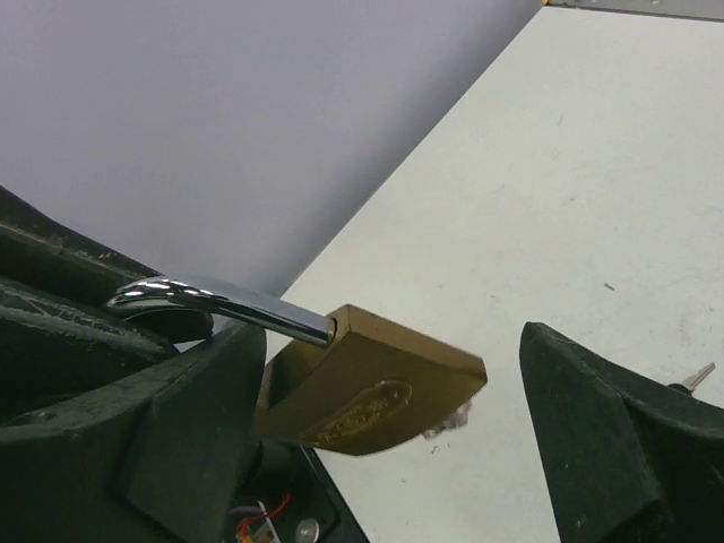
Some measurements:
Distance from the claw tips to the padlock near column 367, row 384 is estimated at 2.1 centimetres.
